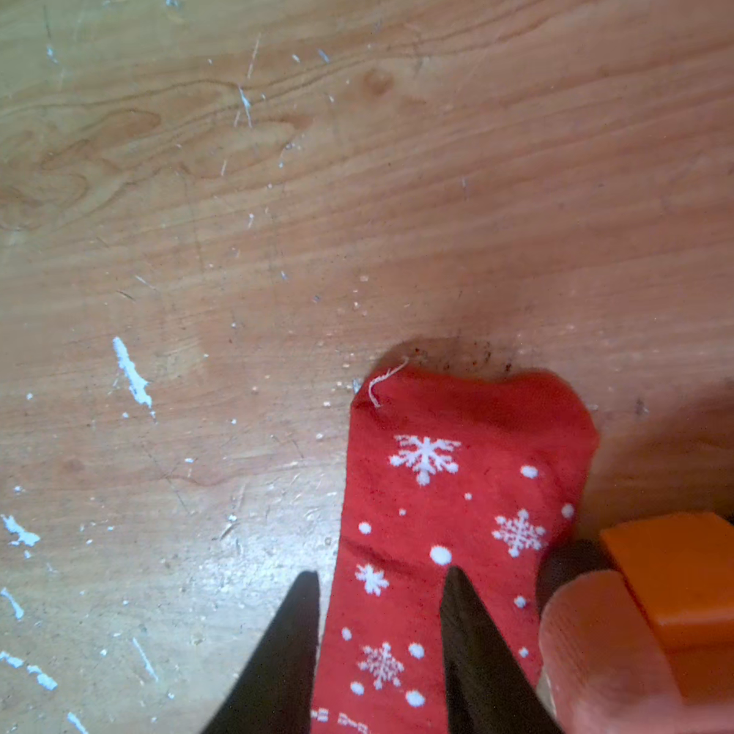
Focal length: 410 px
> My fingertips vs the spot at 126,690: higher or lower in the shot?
Higher
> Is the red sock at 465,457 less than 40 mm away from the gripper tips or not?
No
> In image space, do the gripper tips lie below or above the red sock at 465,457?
Below
